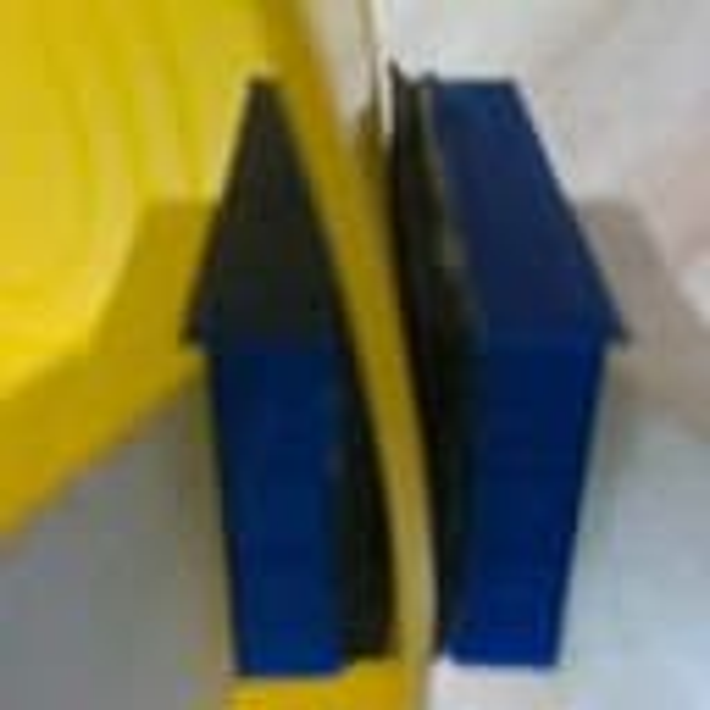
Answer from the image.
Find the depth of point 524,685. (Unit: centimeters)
31.7
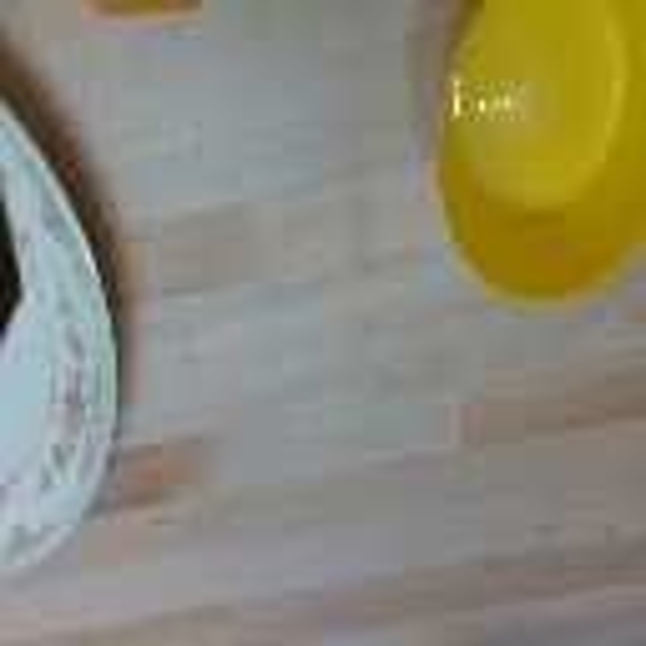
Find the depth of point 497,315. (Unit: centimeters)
37.1
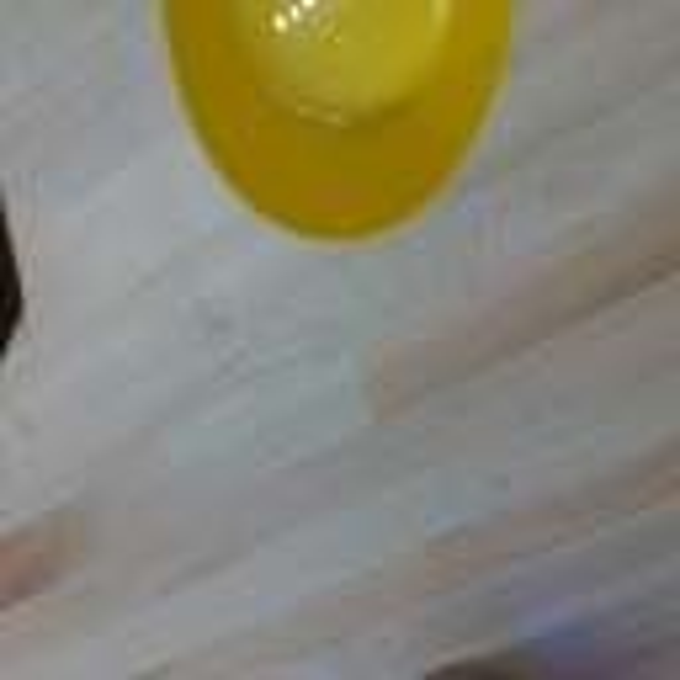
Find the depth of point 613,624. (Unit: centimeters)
39.9
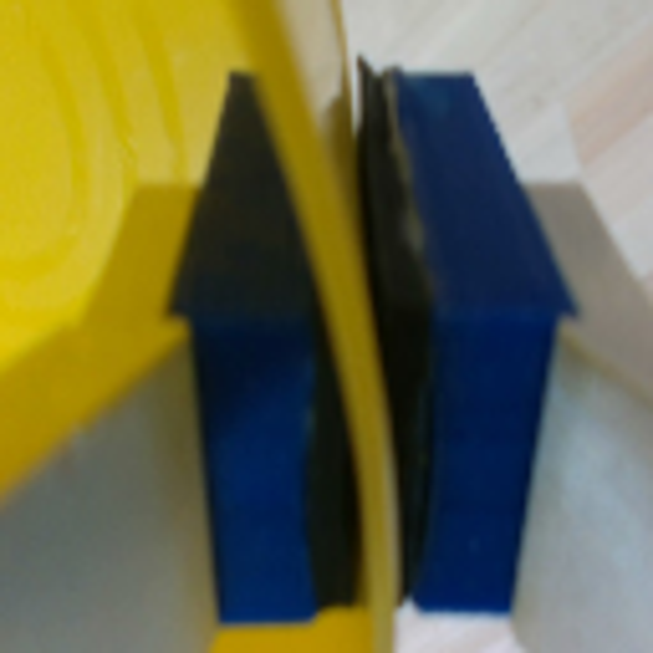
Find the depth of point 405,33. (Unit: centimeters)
31.3
